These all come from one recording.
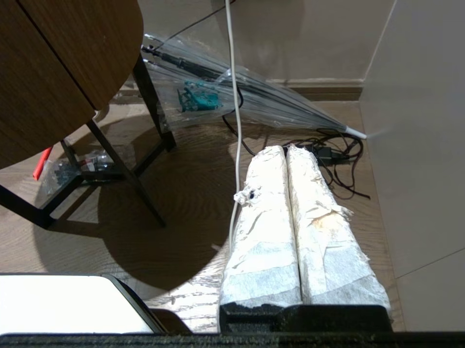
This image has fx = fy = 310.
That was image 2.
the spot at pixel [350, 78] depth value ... 85.3cm
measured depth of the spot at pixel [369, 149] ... 84.2cm
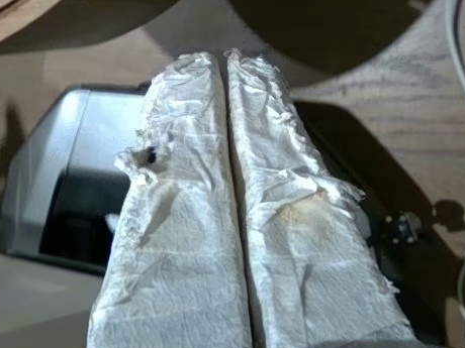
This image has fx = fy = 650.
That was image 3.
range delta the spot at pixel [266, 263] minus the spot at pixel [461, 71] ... -76.6cm
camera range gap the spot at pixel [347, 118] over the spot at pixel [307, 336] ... 83.0cm
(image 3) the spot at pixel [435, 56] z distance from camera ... 85.5cm
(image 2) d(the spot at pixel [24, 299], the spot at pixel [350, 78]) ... 86.3cm
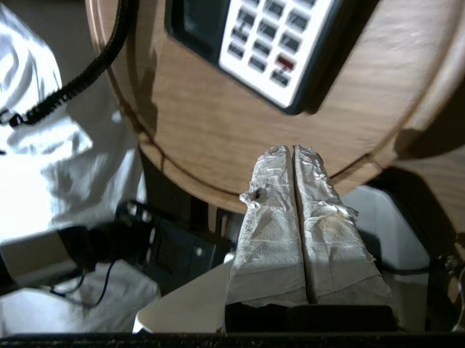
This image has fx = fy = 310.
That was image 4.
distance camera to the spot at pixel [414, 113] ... 19.7cm
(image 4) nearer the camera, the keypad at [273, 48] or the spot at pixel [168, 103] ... the keypad at [273, 48]
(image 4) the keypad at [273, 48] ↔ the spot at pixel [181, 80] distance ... 13.9cm
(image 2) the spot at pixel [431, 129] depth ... 50.9cm
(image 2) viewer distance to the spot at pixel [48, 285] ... 47.2cm
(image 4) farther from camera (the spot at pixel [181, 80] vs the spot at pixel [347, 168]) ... the spot at pixel [181, 80]
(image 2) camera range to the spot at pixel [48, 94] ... 32.7cm
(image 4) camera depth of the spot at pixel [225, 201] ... 33.5cm
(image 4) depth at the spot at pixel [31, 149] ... 64.3cm
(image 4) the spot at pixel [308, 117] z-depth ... 25.1cm
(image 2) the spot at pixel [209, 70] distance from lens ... 79.9cm
